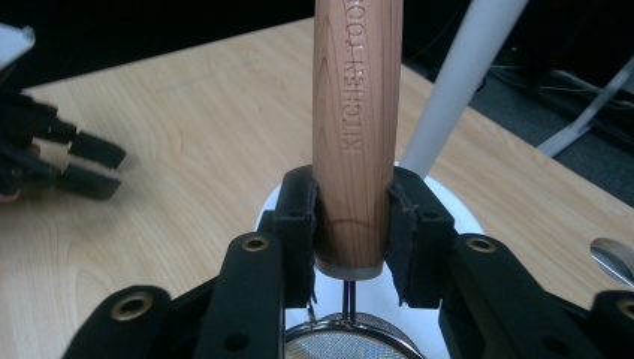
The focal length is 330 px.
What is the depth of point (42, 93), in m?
0.39
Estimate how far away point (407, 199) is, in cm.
8.3
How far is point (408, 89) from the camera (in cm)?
46.3
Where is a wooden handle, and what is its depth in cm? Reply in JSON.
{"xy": [358, 24], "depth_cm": 8.2}
